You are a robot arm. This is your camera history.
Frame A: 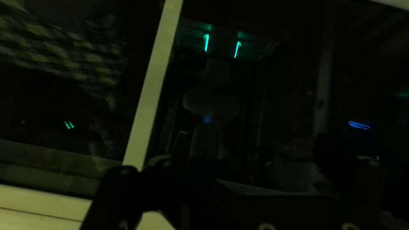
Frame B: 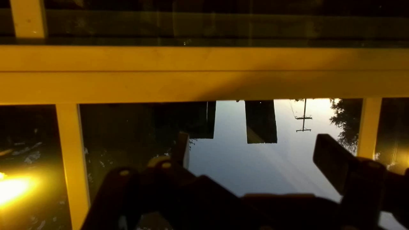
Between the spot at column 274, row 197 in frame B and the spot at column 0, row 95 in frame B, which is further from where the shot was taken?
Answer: the spot at column 0, row 95 in frame B
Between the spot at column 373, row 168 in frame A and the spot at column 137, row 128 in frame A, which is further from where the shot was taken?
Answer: the spot at column 137, row 128 in frame A
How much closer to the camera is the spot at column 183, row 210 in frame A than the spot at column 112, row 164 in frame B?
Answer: 11.1 centimetres
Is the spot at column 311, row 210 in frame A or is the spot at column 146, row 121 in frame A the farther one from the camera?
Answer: the spot at column 146, row 121 in frame A
